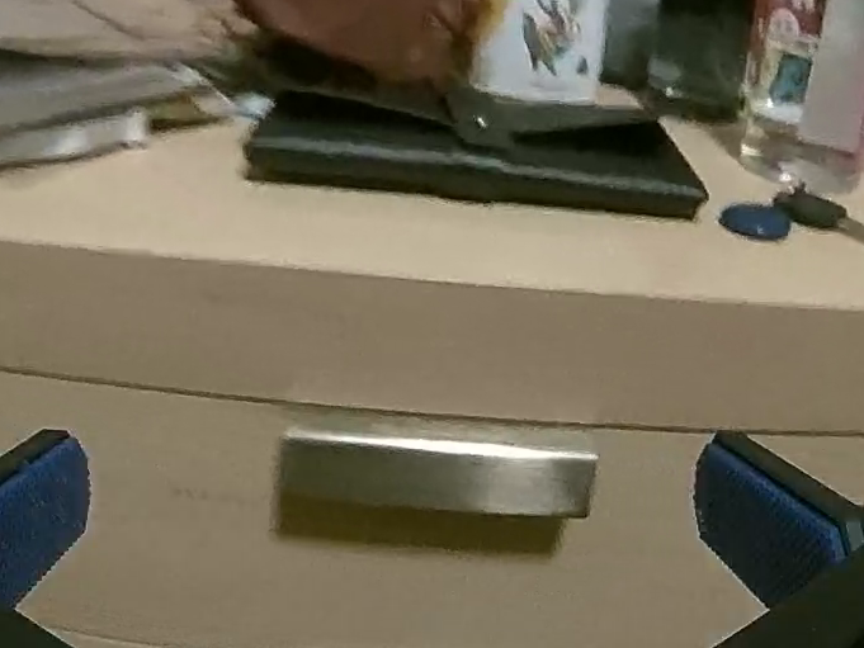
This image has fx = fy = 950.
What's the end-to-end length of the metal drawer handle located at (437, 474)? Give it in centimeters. 9.6 centimeters.
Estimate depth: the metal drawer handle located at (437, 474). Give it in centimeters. Looks like 27.9 centimeters.
